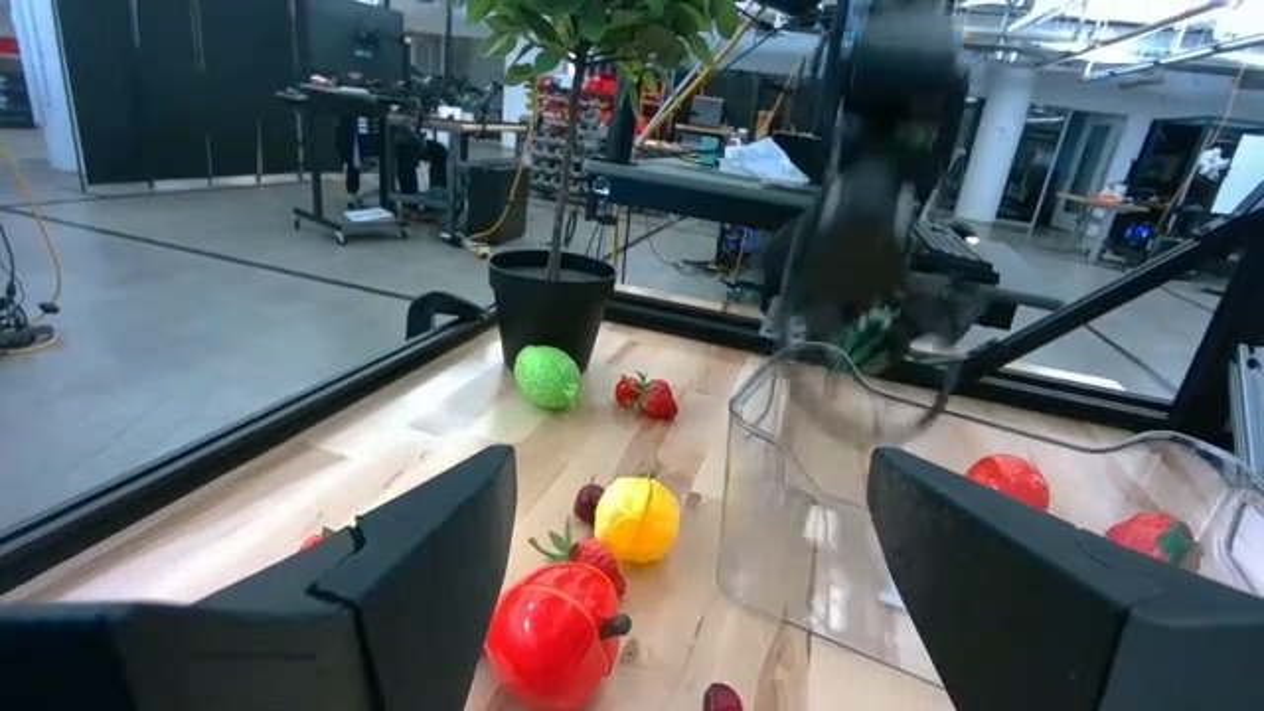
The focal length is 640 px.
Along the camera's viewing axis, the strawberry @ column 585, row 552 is 0.32 m out.
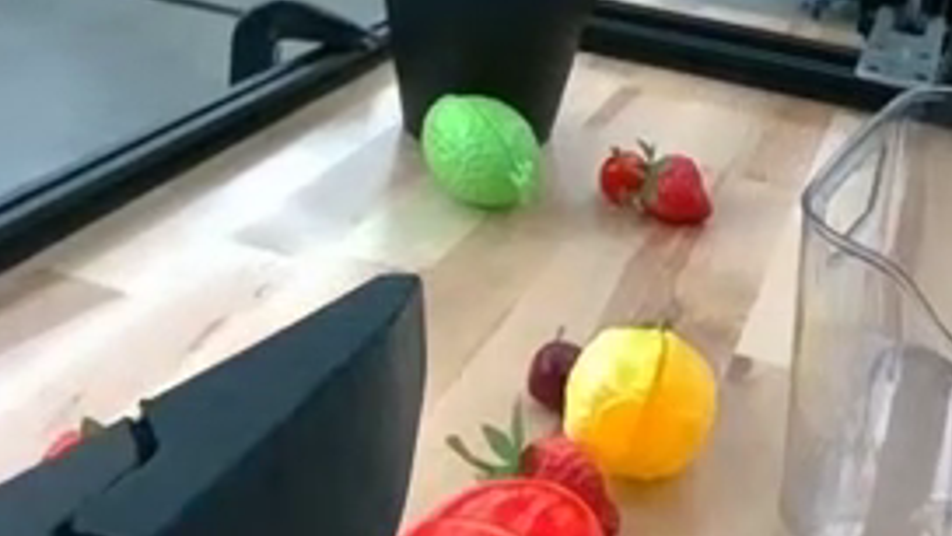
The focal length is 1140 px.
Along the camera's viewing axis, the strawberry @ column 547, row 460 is 0.32 m out.
